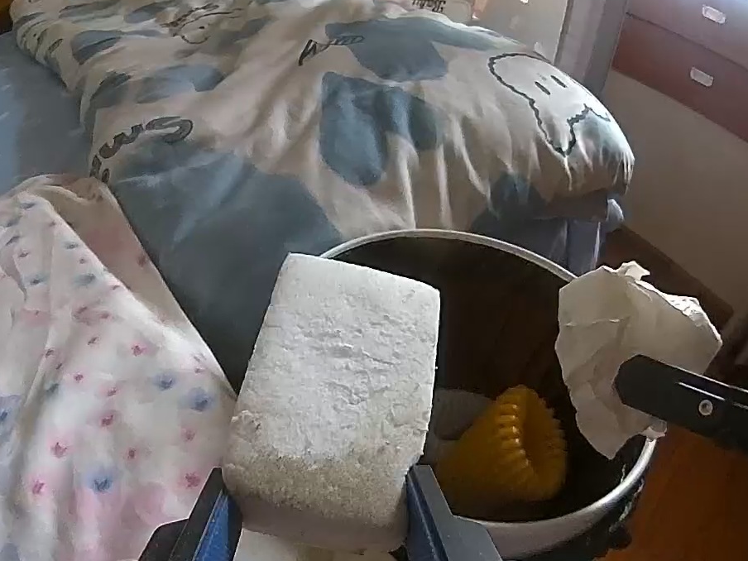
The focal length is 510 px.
On screen, must the white foam block seen at (342, 404) move down or up to reach the bin seen at (547, 532)?
Answer:
Down
Would you say the white foam block seen at (342, 404) is narrower than 10 centimeters? Reply YES or NO.
Answer:
YES
answer left or right: which way must the wad move to be horizontally centred in the image?
Answer:
Left
Which side of the image would the bin seen at (547, 532) move toward on its way to the white foam block seen at (342, 404), the left or the right?
Answer:
Left
Direction in the image for moving the wad to the bin seen at (547, 532)? Answer up or down.
Answer:
Down
